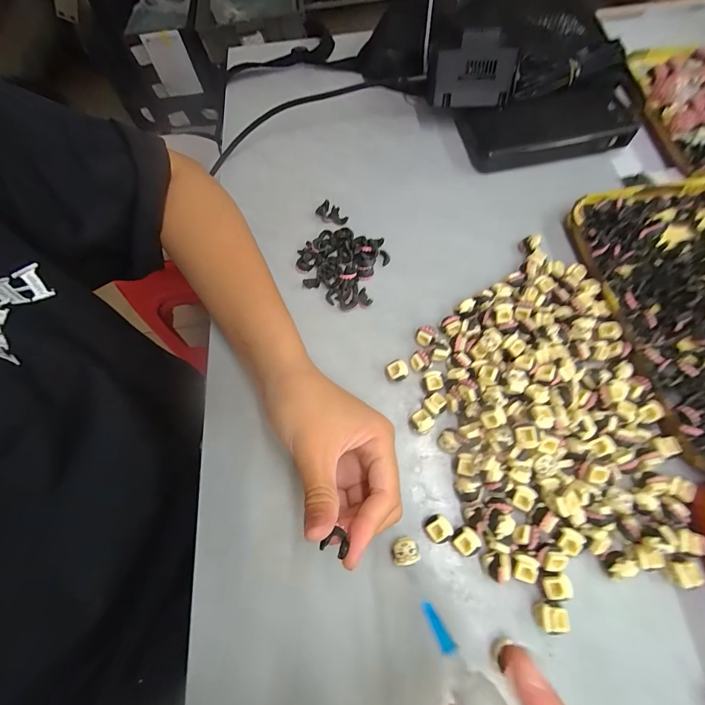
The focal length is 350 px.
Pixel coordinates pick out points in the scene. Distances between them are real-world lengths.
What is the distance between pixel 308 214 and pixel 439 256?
0.14m

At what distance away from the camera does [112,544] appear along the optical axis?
0.819 feet

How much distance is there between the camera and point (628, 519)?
221mm

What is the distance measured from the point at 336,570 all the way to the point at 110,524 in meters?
0.16

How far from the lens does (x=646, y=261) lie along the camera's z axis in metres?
0.30

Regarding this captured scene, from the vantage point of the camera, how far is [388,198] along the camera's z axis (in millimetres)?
357

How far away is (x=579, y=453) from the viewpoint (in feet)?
0.78

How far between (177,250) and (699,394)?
0.40 meters

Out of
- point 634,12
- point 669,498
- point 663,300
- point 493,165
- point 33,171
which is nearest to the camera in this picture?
point 33,171

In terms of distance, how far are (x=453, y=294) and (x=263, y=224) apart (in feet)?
0.64

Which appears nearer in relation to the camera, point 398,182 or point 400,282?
point 400,282

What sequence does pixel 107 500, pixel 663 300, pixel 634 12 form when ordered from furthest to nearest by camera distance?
pixel 634 12 → pixel 663 300 → pixel 107 500

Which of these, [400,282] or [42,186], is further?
[400,282]

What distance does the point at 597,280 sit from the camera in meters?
0.29

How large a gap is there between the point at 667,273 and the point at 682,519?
0.623ft

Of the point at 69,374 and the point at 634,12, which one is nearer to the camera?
the point at 69,374

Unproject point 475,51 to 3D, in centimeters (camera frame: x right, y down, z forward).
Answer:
(11.5, -27.9, 32.4)

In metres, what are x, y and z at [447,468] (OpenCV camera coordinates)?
(0.067, 0.082, 0.251)

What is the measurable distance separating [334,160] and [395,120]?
88 mm

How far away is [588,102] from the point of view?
35.5 centimetres

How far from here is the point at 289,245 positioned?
0.33 meters

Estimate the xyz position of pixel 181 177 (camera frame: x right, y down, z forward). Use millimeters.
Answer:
(-140, -145, 289)

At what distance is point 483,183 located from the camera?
1.153 ft
